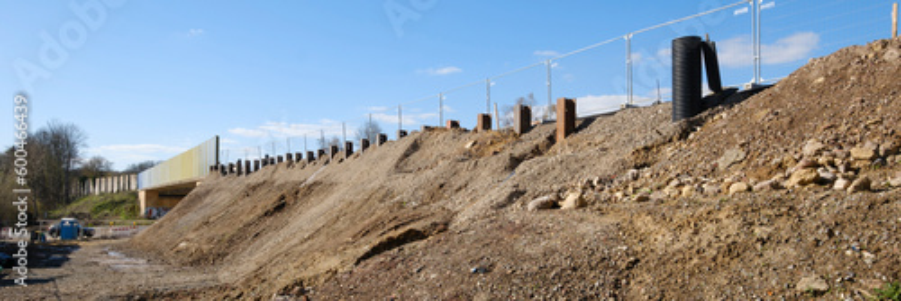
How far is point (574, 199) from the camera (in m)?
8.078
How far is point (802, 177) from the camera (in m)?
6.176
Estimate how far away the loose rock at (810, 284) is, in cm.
437.1
